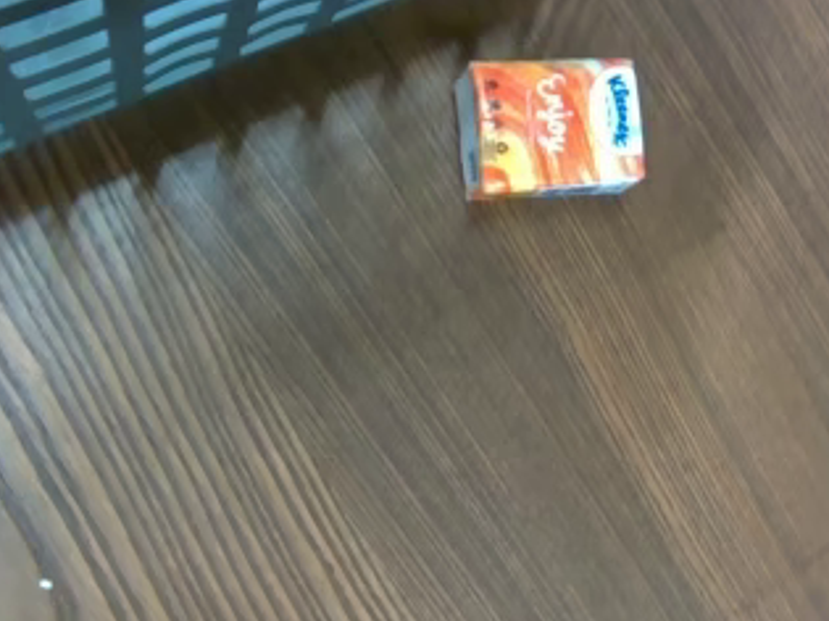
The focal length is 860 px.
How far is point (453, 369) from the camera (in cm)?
36.8
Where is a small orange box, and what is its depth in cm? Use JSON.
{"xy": [546, 132], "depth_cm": 34.6}
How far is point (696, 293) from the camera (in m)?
0.393
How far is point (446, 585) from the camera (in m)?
0.368
